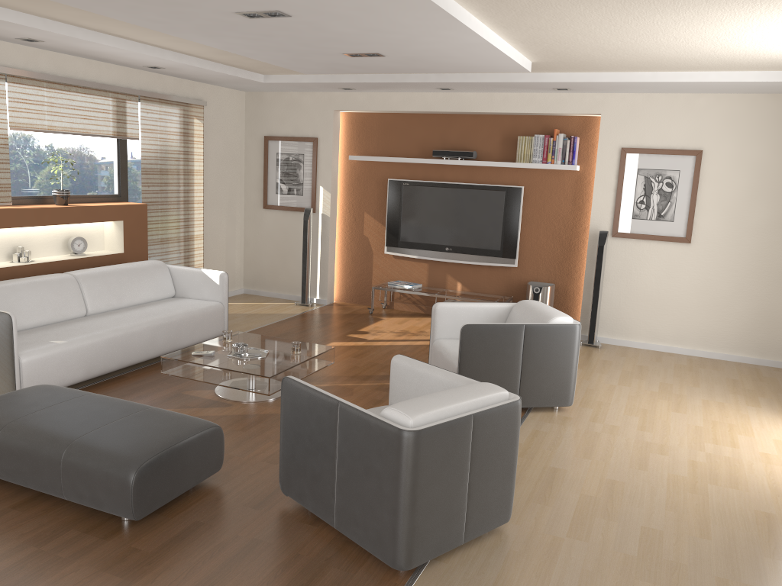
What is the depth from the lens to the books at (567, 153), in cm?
705.2
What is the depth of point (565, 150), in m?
7.047
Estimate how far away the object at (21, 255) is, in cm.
578.7
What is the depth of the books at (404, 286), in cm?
783.4
